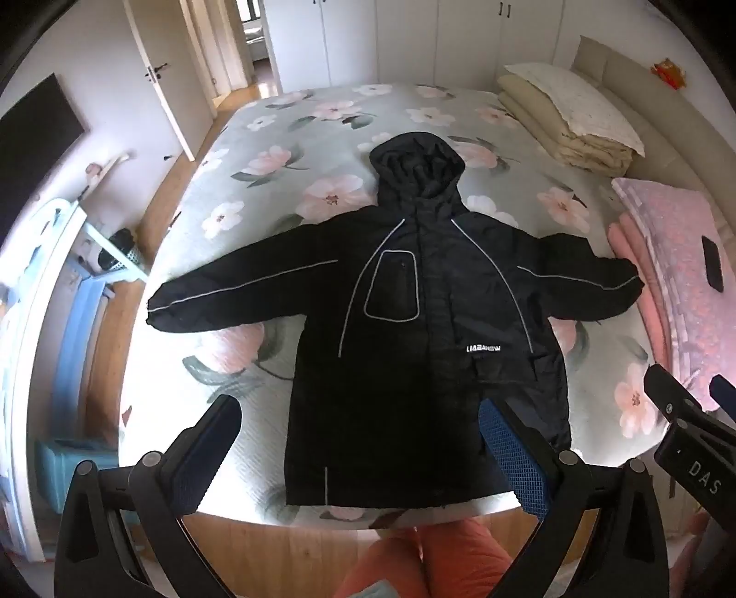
> Could you estimate how far the spot at pixel (332, 76) is from the camera?
roughly 61.5 inches
> Could you check which is nearer to the camera, the spot at pixel (322, 520) or the floral bed located at (275, 193)? If something is missing from the image, reply "N/A".
the spot at pixel (322, 520)
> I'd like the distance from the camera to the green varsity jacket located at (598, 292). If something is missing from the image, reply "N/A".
N/A
> What distance is the spot at pixel (578, 342) from the camera at?
roughly 20.2 inches
> Point to a black hooded jacket, then give the depth in inches. If something is missing from the image, reply "N/A".
(414, 322), 21.2 inches
